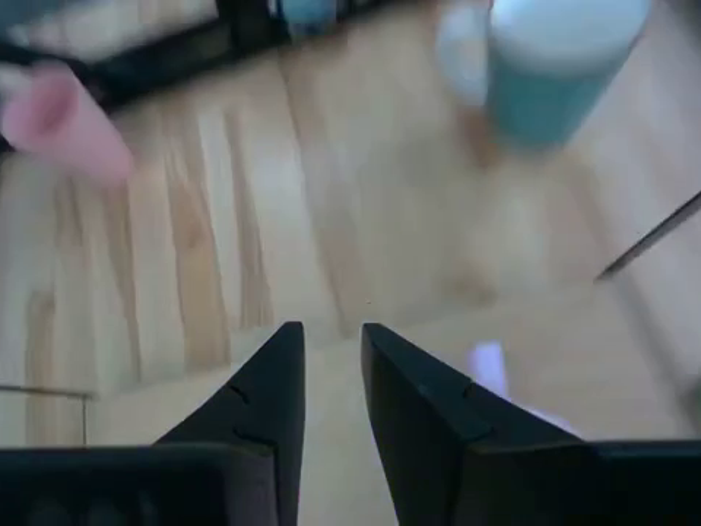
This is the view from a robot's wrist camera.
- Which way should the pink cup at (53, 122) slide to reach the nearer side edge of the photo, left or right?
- left
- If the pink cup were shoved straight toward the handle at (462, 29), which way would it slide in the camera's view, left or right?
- right
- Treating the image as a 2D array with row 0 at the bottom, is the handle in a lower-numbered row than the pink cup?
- no
